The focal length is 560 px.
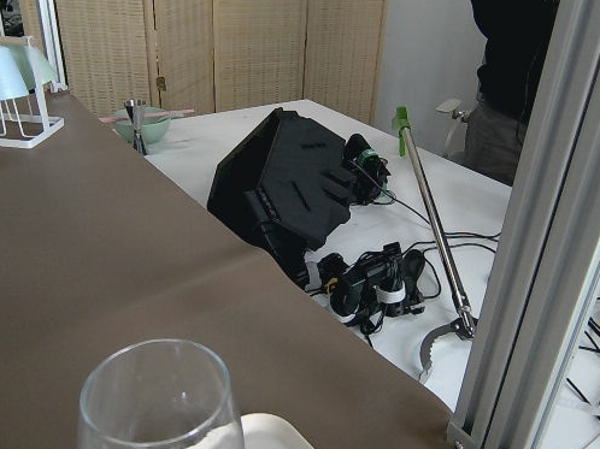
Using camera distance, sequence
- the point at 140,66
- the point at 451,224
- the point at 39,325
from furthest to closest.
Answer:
the point at 140,66 > the point at 451,224 > the point at 39,325

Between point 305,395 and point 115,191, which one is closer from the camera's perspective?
point 305,395

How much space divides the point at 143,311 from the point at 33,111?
69.8cm

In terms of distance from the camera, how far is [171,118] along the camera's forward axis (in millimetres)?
1322

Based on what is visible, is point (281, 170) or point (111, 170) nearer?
point (281, 170)

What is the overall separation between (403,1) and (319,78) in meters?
0.47

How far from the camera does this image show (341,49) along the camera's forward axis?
2.38m

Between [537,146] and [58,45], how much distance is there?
115.6cm

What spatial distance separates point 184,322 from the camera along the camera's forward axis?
1.938 feet

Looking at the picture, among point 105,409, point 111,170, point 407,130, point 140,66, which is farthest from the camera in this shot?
point 140,66

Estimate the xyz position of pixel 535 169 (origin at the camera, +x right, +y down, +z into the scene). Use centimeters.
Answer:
(14.4, -3.4, 33.8)

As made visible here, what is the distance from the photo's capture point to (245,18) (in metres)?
2.12

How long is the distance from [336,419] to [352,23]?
213.6cm

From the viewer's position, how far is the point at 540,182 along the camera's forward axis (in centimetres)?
34.0

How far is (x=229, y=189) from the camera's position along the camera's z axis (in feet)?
2.73

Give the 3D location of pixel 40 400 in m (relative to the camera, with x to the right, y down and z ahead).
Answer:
(-0.226, 0.153, 0.490)

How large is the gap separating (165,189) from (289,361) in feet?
1.39

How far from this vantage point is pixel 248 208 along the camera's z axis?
782 mm

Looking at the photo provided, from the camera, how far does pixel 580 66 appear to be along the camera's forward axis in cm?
30.0

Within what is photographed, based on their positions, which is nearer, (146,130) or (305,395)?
(305,395)

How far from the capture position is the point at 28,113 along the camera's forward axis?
111.2 cm

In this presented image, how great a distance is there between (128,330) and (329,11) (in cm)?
198.4

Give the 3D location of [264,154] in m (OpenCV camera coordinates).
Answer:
(-0.057, -0.113, 0.900)
